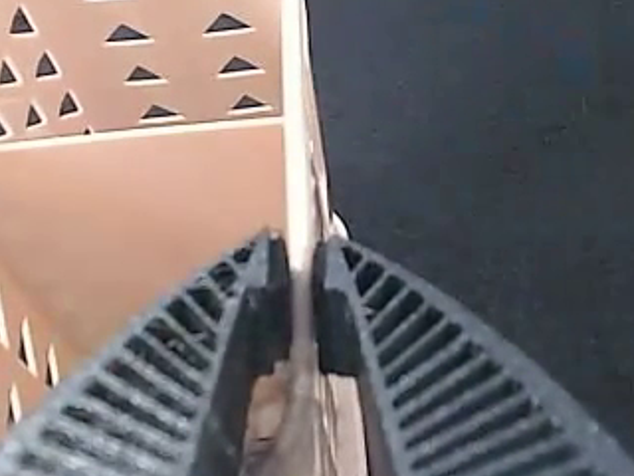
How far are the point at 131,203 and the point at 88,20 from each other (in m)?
0.048

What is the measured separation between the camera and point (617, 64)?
0.297 meters

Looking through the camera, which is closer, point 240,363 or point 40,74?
point 240,363

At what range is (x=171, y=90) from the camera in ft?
0.745

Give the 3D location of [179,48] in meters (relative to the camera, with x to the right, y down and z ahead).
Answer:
(-0.034, -0.046, 0.218)

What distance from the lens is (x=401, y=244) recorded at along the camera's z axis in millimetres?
291

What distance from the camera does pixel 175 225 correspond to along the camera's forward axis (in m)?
0.199

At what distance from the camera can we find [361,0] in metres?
0.351

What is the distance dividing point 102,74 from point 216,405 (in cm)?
13.8

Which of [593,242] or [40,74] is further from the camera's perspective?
[593,242]

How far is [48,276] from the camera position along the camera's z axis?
208mm

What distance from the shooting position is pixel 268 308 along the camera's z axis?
0.119 meters

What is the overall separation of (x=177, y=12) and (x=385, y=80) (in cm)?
13.0

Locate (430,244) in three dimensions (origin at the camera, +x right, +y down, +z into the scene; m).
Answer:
(0.036, 0.002, 0.287)

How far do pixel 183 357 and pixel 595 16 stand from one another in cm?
25.1

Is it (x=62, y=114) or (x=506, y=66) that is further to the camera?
(x=506, y=66)

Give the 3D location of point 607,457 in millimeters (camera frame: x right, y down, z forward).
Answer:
(28, 21, 88)

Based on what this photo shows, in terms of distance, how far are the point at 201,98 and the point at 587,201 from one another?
0.411 ft

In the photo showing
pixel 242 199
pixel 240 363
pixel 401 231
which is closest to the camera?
pixel 240 363

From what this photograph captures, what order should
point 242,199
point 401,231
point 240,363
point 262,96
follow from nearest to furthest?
point 240,363 → point 242,199 → point 262,96 → point 401,231

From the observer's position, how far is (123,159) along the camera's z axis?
18.0cm

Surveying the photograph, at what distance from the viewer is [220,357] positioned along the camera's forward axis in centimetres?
10.4

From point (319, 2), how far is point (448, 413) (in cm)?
28.6
